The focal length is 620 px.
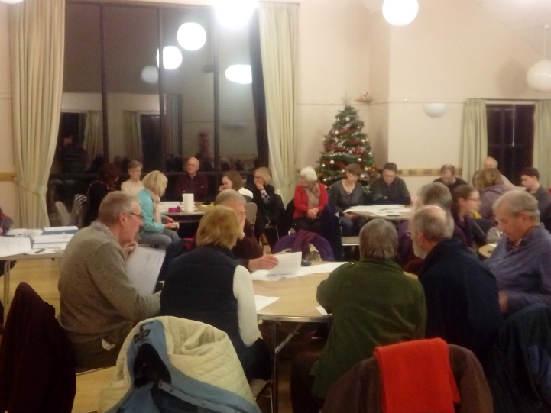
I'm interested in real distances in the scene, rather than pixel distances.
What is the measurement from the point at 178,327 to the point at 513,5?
8.17 metres

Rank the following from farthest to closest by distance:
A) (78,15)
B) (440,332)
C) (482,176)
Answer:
1. (78,15)
2. (482,176)
3. (440,332)

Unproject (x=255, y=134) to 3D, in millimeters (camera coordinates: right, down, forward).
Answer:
(-312, -1125, 9630)

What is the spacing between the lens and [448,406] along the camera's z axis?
7.06 feet

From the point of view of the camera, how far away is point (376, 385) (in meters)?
2.15

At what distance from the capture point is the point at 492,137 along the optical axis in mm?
9827

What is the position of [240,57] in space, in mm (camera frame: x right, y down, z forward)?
(-540, -2287, 9431)

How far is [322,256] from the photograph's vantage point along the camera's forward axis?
4337 millimetres

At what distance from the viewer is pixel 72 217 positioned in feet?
26.2

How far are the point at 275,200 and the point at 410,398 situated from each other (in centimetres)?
579

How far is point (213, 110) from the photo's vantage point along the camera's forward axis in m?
9.37

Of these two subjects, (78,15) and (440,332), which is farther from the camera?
(78,15)

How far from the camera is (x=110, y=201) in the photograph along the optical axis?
3.25m

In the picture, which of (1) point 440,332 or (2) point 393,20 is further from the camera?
(2) point 393,20

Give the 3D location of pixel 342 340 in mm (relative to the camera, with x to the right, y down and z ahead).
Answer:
(280, 557, 2566)

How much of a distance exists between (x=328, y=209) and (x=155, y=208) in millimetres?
1783

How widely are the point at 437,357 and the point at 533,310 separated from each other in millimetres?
729

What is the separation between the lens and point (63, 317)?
3.14m

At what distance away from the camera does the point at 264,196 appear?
7.82 m

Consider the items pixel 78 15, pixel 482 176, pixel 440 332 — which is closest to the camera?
pixel 440 332

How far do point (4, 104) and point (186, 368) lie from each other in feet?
22.6

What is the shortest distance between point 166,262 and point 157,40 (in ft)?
18.5

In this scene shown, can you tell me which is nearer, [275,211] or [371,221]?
[371,221]
